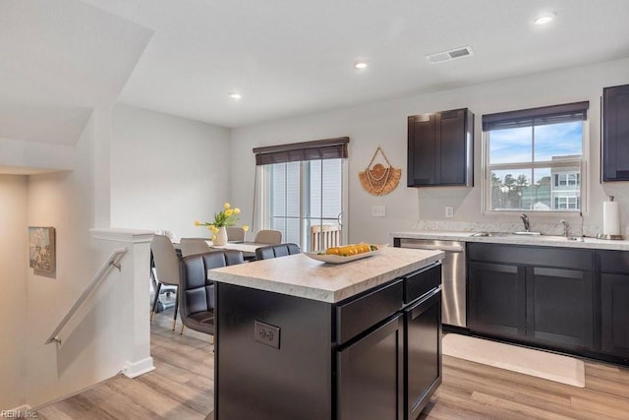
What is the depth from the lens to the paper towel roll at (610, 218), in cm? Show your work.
Opposite edges: (611, 200), (611, 235)
Real span across the line of sight ≈ 29.5 cm
Span in the image = 235 - 200 = 35 px
Focal length ≈ 370 px
Distance = focal length * real span / span in the image = 370 * 29.5 / 35 = 311.9 cm
